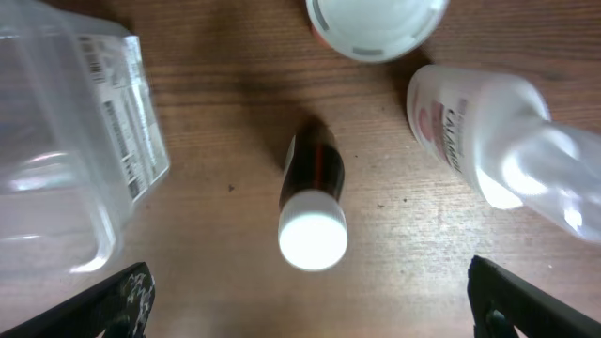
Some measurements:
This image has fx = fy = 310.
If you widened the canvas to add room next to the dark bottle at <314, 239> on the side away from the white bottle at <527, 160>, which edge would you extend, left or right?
left

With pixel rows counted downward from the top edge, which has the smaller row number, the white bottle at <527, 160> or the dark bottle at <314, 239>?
the white bottle

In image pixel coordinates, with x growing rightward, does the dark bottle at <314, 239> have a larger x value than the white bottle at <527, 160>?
no

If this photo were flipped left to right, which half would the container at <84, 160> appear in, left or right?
right

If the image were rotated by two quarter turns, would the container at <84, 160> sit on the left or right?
right

